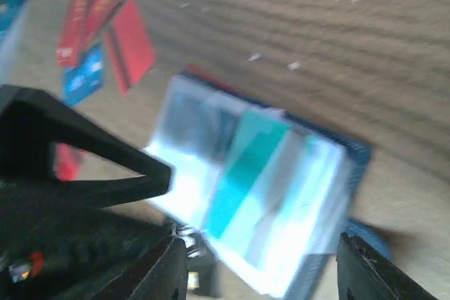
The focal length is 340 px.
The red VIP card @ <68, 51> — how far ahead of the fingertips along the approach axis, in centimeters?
32.6 centimeters along the approach axis.

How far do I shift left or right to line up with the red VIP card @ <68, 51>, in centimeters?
Estimate: 23.0 centimeters to the left.

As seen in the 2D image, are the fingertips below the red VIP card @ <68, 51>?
Yes.

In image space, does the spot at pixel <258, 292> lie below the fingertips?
Yes.

